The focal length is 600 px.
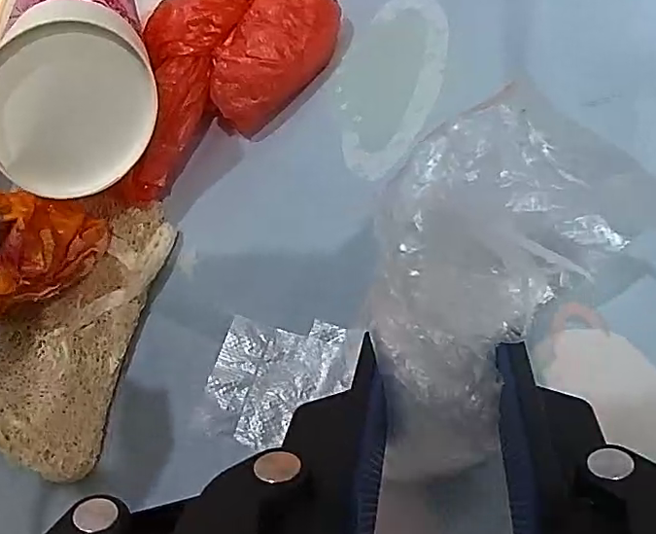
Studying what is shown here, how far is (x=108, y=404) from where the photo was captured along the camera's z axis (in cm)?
16.9

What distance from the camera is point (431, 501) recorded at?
0.407 feet

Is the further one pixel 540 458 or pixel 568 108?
pixel 568 108

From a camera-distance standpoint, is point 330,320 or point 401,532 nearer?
point 401,532

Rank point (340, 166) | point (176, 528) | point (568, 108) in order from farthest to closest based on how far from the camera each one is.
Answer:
point (340, 166)
point (568, 108)
point (176, 528)

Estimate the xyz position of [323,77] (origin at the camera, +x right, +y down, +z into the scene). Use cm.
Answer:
(-0.3, -6.0, 18.7)

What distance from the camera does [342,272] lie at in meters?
0.155

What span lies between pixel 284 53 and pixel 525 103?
0.242ft

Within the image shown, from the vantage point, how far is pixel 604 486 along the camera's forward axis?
0.230 ft

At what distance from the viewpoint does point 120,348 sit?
0.173 m

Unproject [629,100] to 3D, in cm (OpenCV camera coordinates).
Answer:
(7.9, -4.4, 14.1)

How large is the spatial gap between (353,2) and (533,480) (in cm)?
17.3

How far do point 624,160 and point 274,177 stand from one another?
99 mm

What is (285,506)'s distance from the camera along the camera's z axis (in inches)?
3.07

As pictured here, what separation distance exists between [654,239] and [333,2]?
0.394 feet

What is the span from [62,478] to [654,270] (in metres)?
0.172

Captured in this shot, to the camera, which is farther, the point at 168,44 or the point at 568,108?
the point at 168,44

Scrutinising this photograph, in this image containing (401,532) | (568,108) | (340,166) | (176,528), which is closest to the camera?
(176,528)

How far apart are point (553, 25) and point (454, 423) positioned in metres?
0.120

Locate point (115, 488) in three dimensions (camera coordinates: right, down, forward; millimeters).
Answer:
(-63, 64, 158)

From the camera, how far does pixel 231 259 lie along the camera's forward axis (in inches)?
6.77

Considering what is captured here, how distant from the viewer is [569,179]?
134 millimetres

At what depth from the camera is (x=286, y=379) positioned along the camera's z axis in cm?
15.0
